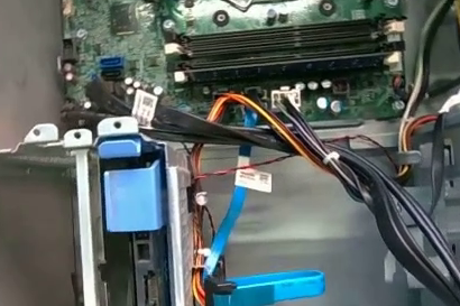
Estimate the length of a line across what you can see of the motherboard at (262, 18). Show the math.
Actual size ≈ 24.1 cm
Edge pixels: (64, 18), (403, 18)
Size in pixels = 403 - 64 = 339 px
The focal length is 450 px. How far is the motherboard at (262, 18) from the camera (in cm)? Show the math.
Distance from the camera = focal length · actual size / size in pixels = 450 · 24.1 / 339 = 32.0 cm
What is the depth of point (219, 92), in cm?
31.2
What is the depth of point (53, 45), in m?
0.320
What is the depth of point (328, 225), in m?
0.329
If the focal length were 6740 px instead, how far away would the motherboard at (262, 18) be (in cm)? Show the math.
Distance from the camera = focal length · actual size / size in pixels = 6740 · 24.1 / 339 = 479.2 cm
